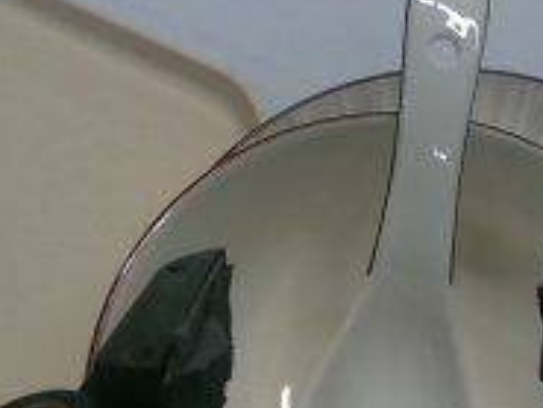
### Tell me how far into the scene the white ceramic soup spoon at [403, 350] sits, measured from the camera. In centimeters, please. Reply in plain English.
Seen from the camera, the white ceramic soup spoon at [403, 350] lies at a depth of 14.3 cm.

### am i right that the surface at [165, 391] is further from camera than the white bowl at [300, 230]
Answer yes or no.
no

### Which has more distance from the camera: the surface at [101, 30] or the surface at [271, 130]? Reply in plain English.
Between the surface at [271, 130] and the surface at [101, 30], the greater distance from the camera belongs to the surface at [101, 30].

